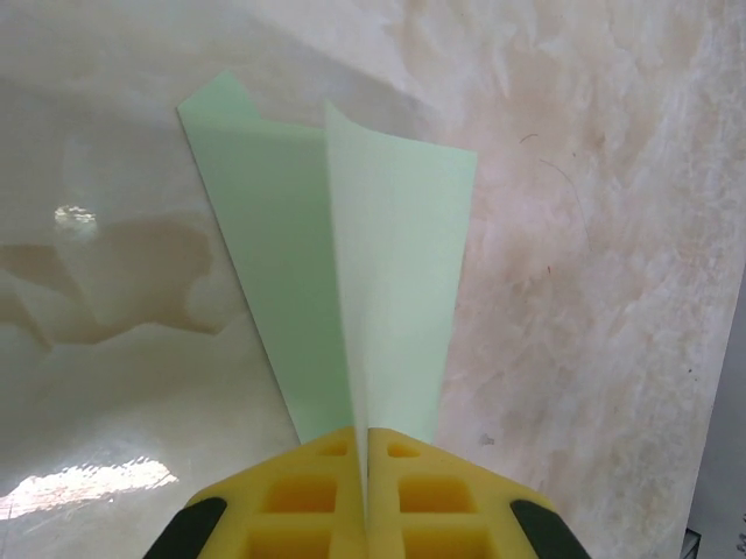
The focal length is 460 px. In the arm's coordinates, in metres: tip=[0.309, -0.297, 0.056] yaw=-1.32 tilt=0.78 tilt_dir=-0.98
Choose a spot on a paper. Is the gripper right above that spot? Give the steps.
Paper: at (400, 191)
Going straight down, the gripper lands at: (264, 385)
Error right in the picture ~ 0.048 m
Error up in the picture ~ 0.051 m
Picture right, in the arm's axes = (cos(yaw), sin(yaw)) = (cos(-1.32), sin(-1.32)) = (0.248, -0.969)
Picture up, in the arm's axes = (-sin(yaw), cos(yaw)) = (0.969, 0.248)
Move = error right * picture right + error up * picture up = 0.048 * (0.248, -0.969) + 0.051 * (0.969, 0.248) = (0.061, -0.034) m
Goal = tip + move = (0.309, -0.297) + (0.061, -0.034) = (0.370, -0.331) m
Distance to move = sqrt(0.061**2 + (-0.034)**2) = 0.070 m
Lined up (within 0.02 m)? 0.070 >= 0.02, so no
